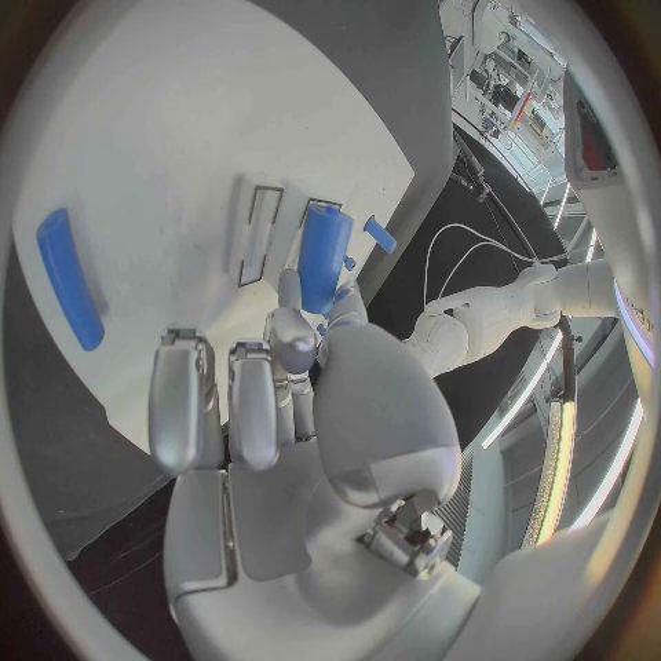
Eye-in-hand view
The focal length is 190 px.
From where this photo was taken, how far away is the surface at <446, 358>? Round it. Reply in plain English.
The surface at <446, 358> sits about 11 inches away.
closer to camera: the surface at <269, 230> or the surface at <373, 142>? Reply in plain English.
The surface at <269, 230> sits closer.
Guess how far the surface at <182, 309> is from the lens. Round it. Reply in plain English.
4 inches, roughly.
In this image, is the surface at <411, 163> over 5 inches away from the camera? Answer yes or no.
yes
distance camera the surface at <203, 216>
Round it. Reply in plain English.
That's 3 inches.
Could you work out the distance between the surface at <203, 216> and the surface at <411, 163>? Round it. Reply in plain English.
Roughly 11 inches in a straight line.
